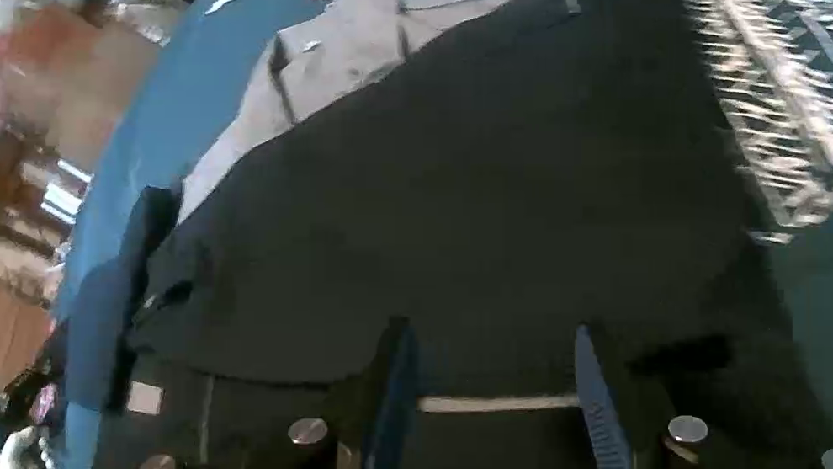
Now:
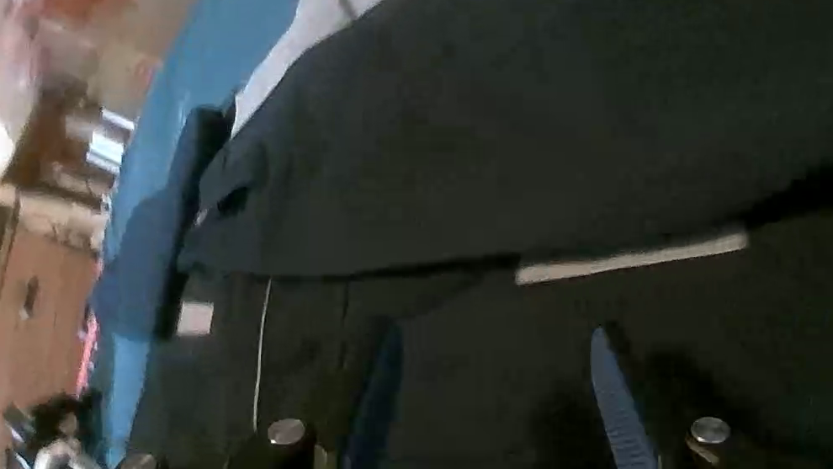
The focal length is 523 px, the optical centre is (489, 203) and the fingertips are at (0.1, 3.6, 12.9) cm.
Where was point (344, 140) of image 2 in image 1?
[279, 246]
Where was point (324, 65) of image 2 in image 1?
[264, 168]
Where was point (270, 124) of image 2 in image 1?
[212, 223]
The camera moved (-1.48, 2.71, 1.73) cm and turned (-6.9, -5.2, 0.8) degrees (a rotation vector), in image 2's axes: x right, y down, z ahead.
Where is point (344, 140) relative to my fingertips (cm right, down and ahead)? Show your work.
In image 1: (279, 246)
Lens distortion: too large to triangulate
Depth ≈ 26.3 cm
Right of the camera ≈ -7.5 cm
Down from the camera ≈ -3.3 cm
From the fingertips = (right, down, depth) - fingertips = (-7.5, -3.3, 26.3) - (0.1, 3.6, 12.9) = (-7.6, -6.9, 13.4) cm
Between the fingers? no
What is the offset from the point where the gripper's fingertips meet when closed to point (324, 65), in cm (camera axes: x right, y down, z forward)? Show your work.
In image 1: (264, 168)
Lens distortion: too large to triangulate
Depth ≈ 30.6 cm
Right of the camera ≈ -10.3 cm
Down from the camera ≈ -8.6 cm
From the fingertips = (right, down, depth) - fingertips = (-10.3, -8.6, 30.6) - (0.1, 3.6, 12.9) = (-10.4, -12.2, 17.7) cm
Between the fingers? no
